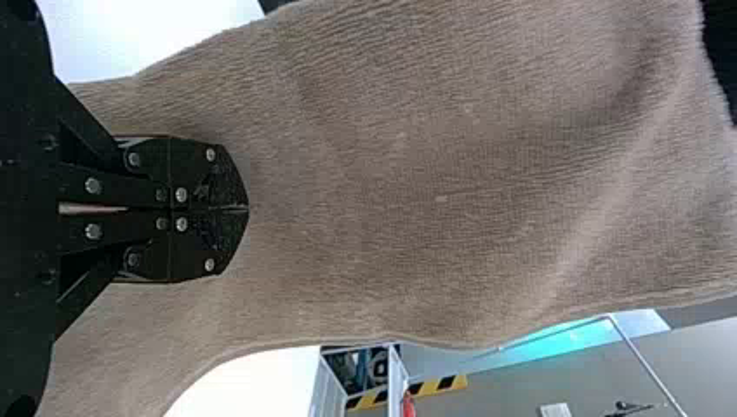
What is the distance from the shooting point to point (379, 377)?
2305 mm

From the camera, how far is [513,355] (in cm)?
204.8

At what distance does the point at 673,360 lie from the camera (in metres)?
1.726

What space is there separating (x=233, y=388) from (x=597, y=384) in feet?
6.591

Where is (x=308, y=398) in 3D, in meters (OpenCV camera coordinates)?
(-0.068, 0.199, 0.389)

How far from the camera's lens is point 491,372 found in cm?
203.2

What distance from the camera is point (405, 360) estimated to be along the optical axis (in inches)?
89.85

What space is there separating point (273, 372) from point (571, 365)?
201.0 centimetres

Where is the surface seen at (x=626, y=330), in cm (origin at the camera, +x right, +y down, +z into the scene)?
(132.5, 65.2, 196.2)

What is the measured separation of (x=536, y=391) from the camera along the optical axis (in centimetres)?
185.3

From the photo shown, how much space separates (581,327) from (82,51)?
235.2cm

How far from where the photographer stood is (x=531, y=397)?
184.6cm

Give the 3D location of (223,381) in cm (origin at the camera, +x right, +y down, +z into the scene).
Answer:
(-11.5, 13.3, 28.6)

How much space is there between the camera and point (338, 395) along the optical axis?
2.090 meters

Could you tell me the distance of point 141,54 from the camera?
0.321 m

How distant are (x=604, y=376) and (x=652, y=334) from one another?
1.124ft

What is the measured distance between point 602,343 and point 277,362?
2.120 meters

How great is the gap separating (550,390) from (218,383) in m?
1.994
